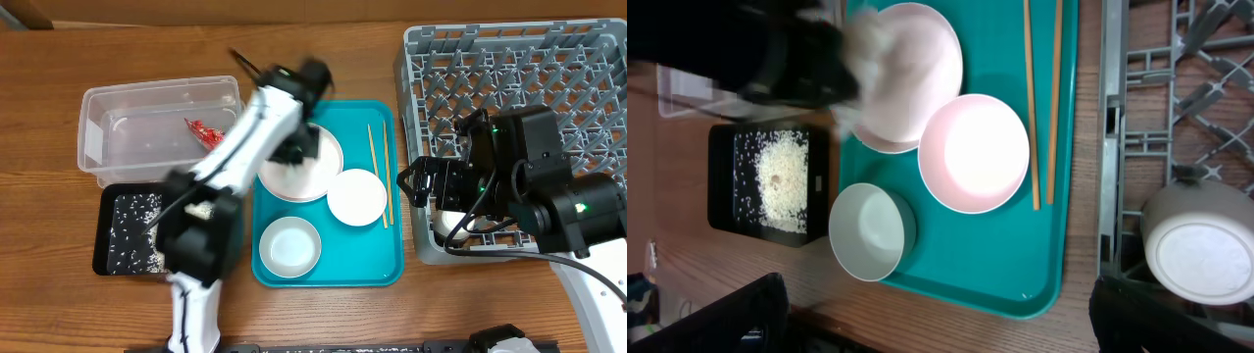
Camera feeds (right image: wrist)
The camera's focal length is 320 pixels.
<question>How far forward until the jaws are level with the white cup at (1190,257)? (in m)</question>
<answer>0.078</answer>
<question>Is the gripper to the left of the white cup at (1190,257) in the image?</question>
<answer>yes</answer>
